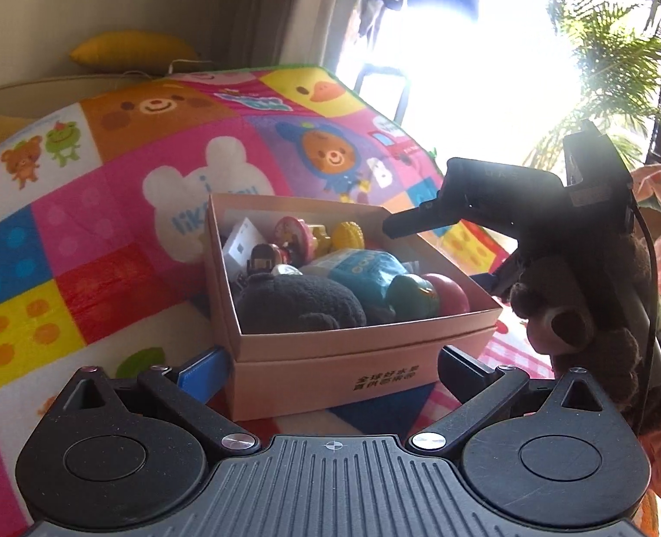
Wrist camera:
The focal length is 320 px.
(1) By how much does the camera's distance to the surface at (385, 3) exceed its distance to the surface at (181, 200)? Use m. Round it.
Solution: approx. 1.11 metres
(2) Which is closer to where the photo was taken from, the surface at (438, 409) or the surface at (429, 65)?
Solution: the surface at (438, 409)
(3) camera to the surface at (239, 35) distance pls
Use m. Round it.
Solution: approx. 0.73 metres
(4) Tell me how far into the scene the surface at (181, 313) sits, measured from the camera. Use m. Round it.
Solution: approx. 0.24 metres
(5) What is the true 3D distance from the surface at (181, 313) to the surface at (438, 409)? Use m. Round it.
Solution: approx. 0.21 metres
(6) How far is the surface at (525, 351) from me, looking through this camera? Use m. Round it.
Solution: approx. 0.30 metres
